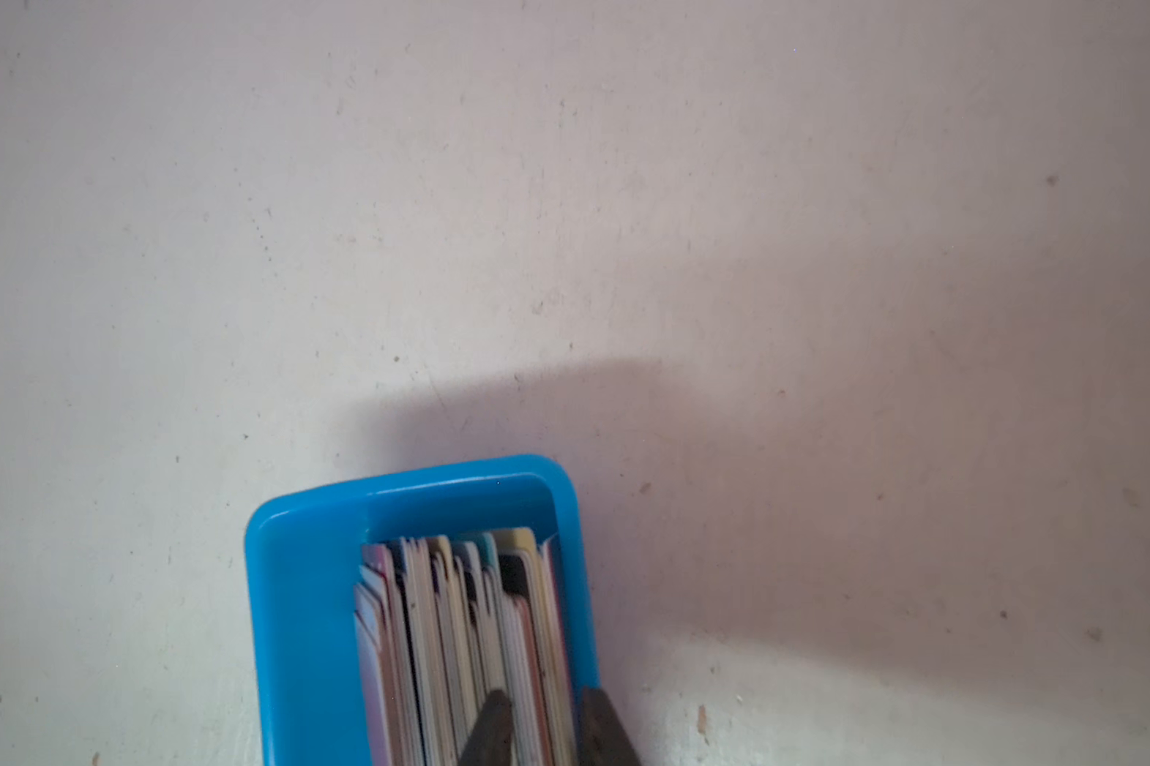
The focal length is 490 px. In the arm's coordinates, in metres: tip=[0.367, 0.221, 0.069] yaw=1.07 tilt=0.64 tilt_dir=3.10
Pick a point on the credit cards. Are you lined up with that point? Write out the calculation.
Credit cards: at (442, 622)
Where the gripper would land if lowered vertically: (542, 702)
Gap right in the image ≈ -0.024 m
Gap up in the image ≈ 0.013 m
Image right, in the arm's axes = (cos(yaw), sin(yaw)) = (cos(1.07), sin(1.07)) = (0.480, 0.877)
Image up, in the arm's axes = (-sin(yaw), cos(yaw)) = (-0.877, 0.480)
Move = gap right × image right + gap up × image up = -0.024 × (0.480, 0.877) + 0.013 × (-0.877, 0.480) = (-0.023, -0.015) m
Target = tip + move = (0.367, 0.221) + (-0.023, -0.015) = (0.344, 0.206) m
Length of the move = √((-0.023)² + (-0.015)²) = 0.027 m
Lined up (within 0.02 m)? 0.027 ≥ 0.02, so no
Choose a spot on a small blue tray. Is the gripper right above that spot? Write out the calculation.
Small blue tray: at (306, 645)
Where the gripper would land if lowered vertically: (542, 702)
Gap right in the image ≈ -0.073 m
Gap up in the image ≈ 0.000 m
Image right, in the arm's axes = (cos(yaw), sin(yaw)) = (cos(1.07), sin(1.07)) = (0.480, 0.877)
Image up, in the arm's axes = (-sin(yaw), cos(yaw)) = (-0.877, 0.480)
Move = gap right × image right + gap up × image up = -0.073 × (0.480, 0.877) + 0.000 × (-0.877, 0.480) = (-0.035, -0.064) m
Target = tip + move = (0.367, 0.221) + (-0.035, -0.064) = (0.332, 0.157) m
Length of the move = √((-0.035)² + (-0.064)²) = 0.073 m
Lined up (within 0.02 m)? 0.073 ≥ 0.02, so no
